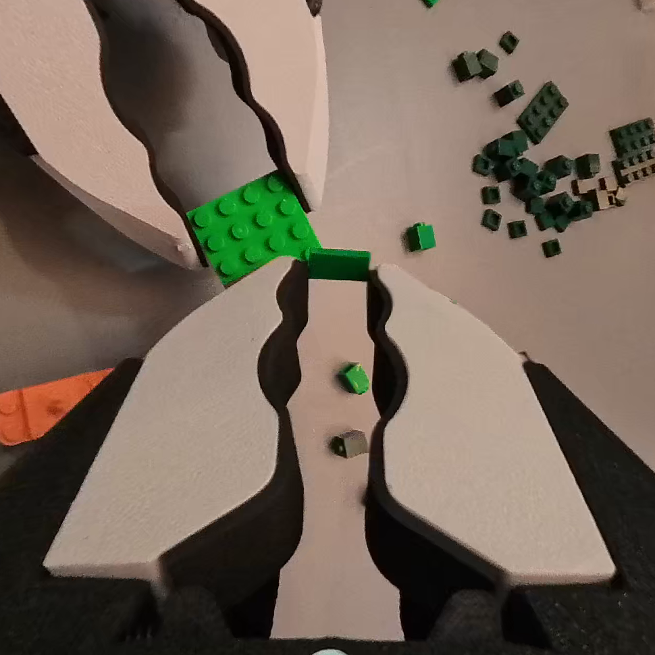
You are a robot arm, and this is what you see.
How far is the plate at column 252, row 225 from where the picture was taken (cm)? Estimated at 16 centimeters.
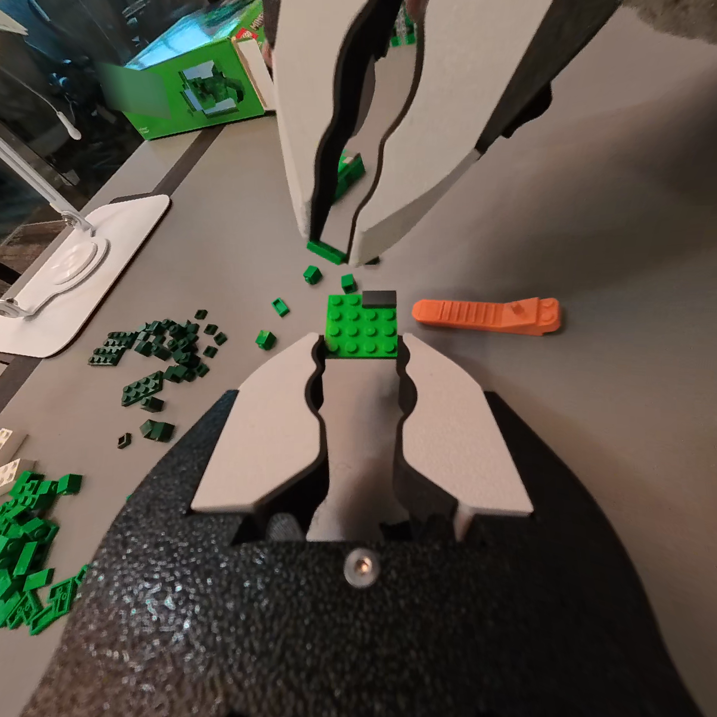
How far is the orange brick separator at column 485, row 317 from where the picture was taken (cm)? Estimated at 16 centimeters.
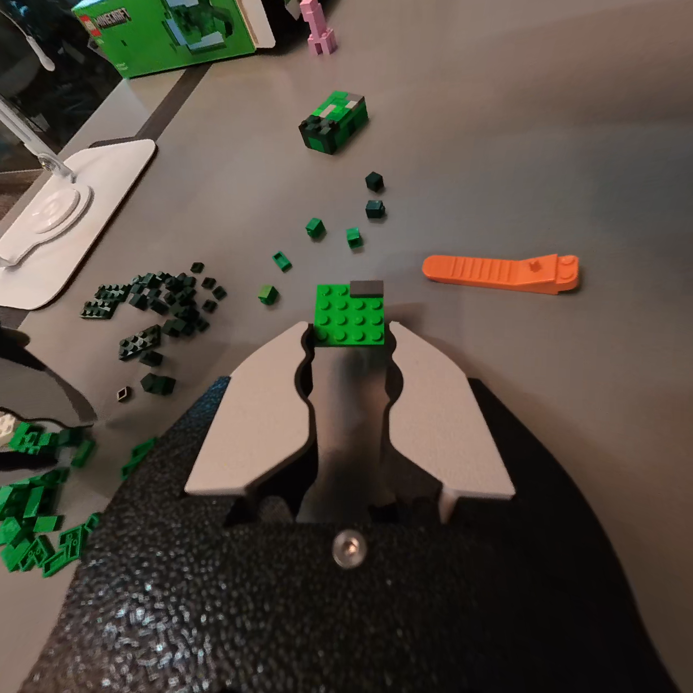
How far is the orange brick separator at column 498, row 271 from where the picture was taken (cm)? Estimated at 15 centimeters.
